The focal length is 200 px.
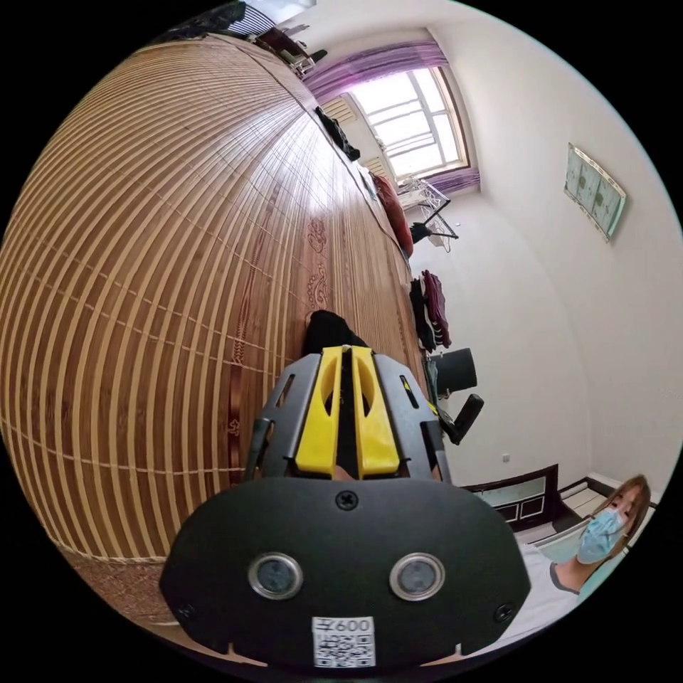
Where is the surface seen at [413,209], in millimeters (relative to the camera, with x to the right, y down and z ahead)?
(1499, -3130, 3722)

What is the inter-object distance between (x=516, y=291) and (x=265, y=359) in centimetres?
473.0

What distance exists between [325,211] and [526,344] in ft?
14.137

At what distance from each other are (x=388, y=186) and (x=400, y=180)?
11.085 feet

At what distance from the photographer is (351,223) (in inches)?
26.39

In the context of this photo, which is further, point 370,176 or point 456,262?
point 456,262

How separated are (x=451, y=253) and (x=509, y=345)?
7.609 feet

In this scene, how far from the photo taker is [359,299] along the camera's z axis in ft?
1.852

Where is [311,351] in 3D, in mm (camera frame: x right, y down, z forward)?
(-48, 2, 281)

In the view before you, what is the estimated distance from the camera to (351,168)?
1.023m

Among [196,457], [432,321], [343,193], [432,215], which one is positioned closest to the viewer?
[196,457]

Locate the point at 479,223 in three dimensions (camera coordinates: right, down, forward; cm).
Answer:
(321.8, -303.4, 361.9)

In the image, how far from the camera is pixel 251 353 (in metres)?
0.209

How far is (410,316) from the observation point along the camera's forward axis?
3.906ft

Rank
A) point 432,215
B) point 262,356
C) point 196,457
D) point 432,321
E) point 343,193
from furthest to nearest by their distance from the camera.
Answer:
point 432,215, point 432,321, point 343,193, point 262,356, point 196,457

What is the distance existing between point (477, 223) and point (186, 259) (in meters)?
5.641

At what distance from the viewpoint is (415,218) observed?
3721mm

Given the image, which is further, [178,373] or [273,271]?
[273,271]

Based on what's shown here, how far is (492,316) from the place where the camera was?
129.98 inches

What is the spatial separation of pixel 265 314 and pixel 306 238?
0.739ft

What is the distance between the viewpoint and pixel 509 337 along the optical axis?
10.234ft

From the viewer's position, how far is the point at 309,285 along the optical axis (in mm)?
346

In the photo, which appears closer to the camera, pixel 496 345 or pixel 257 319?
pixel 257 319
